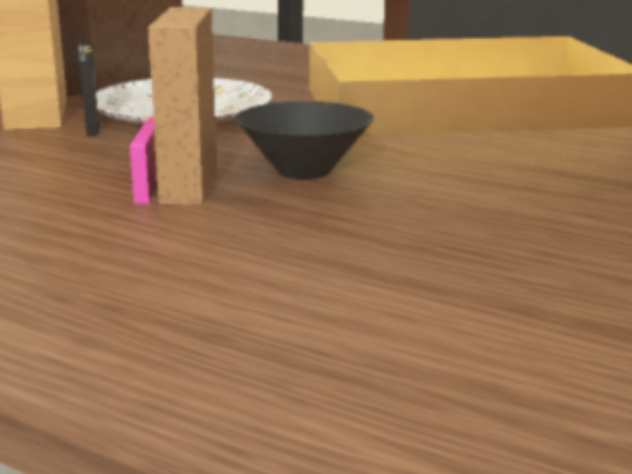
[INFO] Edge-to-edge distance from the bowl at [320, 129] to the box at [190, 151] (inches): 0.6
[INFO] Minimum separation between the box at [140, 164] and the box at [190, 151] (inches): 0.3
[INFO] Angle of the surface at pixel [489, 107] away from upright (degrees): 0
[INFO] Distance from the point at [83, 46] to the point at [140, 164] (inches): 7.1
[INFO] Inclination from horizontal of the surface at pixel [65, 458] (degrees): 90
